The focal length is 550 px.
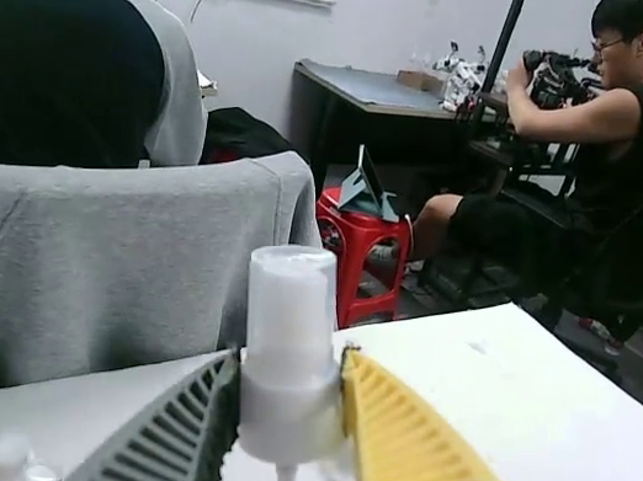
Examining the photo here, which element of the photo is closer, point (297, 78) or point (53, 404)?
point (53, 404)

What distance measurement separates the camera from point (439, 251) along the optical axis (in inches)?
81.48

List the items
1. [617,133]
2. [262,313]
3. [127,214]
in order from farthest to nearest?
1. [617,133]
2. [127,214]
3. [262,313]

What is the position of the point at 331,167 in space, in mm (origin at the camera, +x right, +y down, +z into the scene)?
(50, -350, 2681)

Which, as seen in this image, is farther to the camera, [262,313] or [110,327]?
[110,327]

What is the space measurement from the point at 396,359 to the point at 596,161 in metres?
1.24

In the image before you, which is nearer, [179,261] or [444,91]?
[179,261]

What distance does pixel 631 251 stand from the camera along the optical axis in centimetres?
165.0

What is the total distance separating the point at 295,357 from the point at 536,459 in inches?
20.53

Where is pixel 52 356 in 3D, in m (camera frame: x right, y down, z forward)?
(-0.259, 0.111, 0.527)

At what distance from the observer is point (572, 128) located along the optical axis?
5.188 feet

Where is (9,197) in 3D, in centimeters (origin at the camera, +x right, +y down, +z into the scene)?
(-25.5, -3.5, 44.7)

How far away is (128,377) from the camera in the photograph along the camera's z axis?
1.798 feet

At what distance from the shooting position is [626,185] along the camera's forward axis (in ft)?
5.15

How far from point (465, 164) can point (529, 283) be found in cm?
86.4

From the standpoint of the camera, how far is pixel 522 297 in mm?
2041

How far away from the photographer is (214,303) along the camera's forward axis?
1.982 ft

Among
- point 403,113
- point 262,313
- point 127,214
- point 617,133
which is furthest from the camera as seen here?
point 403,113

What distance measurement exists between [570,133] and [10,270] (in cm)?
151.0

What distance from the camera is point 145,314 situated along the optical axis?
0.56 metres

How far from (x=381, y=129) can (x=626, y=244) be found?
1.24 m

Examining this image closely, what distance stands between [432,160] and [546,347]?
2.07 m

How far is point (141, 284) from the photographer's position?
0.54 metres
